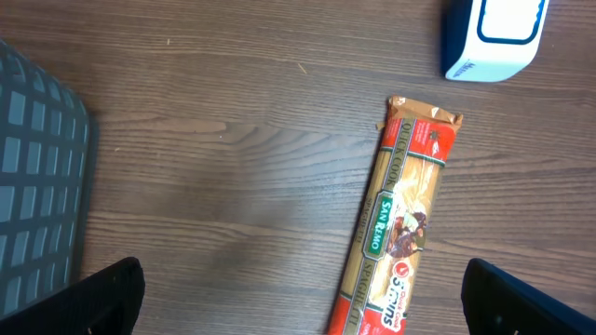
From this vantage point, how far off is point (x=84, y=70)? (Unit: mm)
377mm.

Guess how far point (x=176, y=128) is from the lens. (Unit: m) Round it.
0.38m.

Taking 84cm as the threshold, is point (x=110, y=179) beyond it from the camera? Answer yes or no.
No.

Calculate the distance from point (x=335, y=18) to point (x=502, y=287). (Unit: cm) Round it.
40cm.

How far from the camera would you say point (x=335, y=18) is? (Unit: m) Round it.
0.41m.

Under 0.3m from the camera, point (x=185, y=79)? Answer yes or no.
No.

